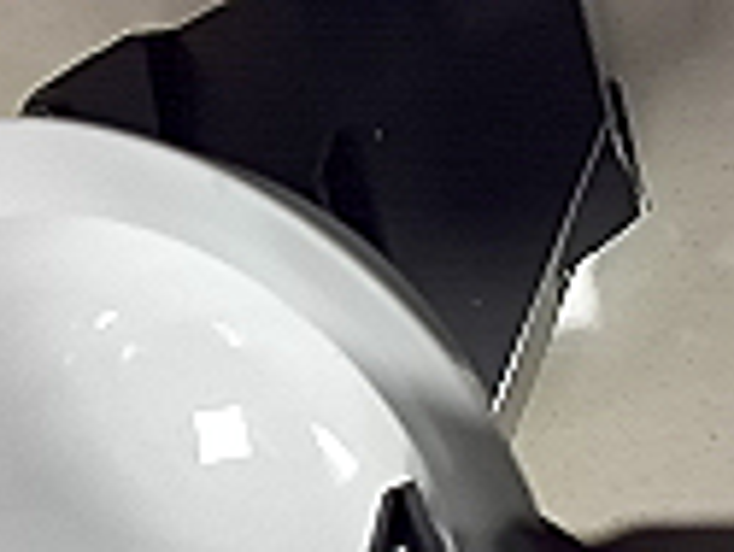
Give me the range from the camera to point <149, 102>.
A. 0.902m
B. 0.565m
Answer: B
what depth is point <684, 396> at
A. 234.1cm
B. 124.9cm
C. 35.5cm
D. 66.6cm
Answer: D
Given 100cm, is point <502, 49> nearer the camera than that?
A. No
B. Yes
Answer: B
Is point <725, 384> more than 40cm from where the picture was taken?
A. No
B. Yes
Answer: B
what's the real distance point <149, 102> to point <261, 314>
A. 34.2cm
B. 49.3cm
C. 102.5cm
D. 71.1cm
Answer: B
